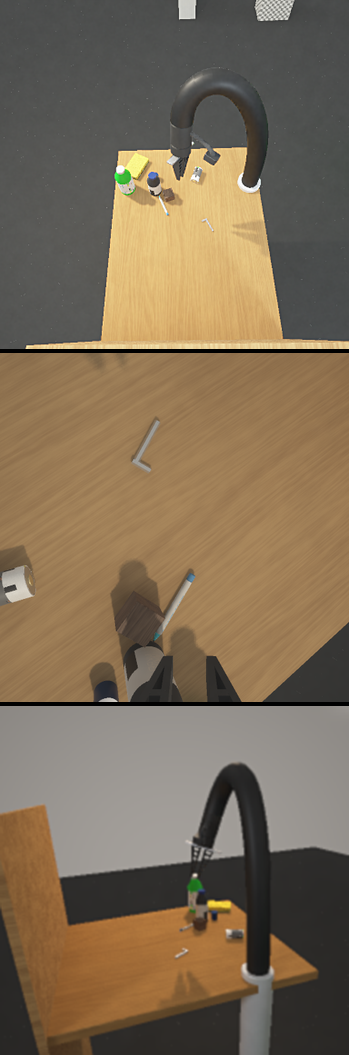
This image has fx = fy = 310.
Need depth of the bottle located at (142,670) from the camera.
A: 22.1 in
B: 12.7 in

B

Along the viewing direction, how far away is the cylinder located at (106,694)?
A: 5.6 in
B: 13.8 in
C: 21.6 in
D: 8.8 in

B

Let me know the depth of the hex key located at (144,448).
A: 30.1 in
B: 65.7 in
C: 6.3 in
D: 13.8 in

D

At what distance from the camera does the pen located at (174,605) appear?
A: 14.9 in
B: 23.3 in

A

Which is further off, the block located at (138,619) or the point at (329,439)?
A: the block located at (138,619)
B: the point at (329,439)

B

